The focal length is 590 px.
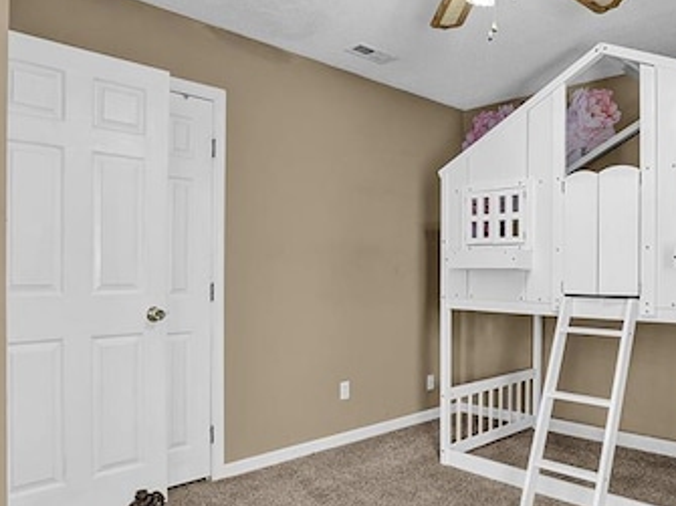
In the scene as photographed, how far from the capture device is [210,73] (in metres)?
3.32

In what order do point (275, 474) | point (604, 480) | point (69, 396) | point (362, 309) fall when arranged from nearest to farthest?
point (604, 480) < point (69, 396) < point (275, 474) < point (362, 309)

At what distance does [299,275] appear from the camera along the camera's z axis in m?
3.64

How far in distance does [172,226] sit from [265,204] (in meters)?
0.55

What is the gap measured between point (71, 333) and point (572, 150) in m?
3.01

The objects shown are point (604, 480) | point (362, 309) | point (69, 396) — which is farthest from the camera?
point (362, 309)

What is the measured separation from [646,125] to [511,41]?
1036mm

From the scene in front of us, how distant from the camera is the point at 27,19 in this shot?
9.15 feet

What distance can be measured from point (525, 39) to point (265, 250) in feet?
6.13

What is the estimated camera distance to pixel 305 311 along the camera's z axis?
3.65 metres

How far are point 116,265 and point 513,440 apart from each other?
99.1 inches

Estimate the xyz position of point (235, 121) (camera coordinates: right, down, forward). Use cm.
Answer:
(-53, -71, 340)

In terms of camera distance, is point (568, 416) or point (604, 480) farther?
point (568, 416)

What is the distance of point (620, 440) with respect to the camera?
11.3ft

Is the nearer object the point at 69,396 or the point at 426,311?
the point at 69,396

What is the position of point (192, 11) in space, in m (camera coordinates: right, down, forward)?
(-0.69, -1.20, 3.17)

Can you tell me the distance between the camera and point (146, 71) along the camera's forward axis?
9.66 ft

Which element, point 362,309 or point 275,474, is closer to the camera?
point 275,474

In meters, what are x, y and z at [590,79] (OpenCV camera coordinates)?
(1.68, -1.16, 3.73)

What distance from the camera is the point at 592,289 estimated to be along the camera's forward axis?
262 cm

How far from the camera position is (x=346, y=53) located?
3575 millimetres

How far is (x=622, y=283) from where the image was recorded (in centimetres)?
251

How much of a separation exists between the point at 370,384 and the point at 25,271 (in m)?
2.11
